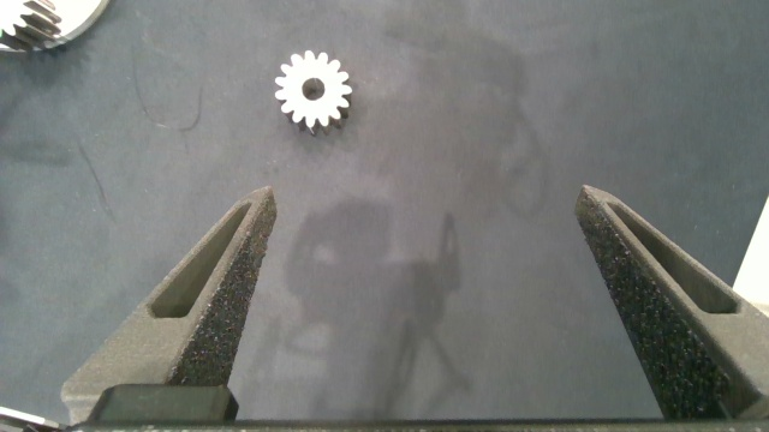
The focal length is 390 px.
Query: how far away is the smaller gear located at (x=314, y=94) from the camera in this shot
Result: 0.279 m
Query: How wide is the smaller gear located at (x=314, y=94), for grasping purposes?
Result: 0.048 m
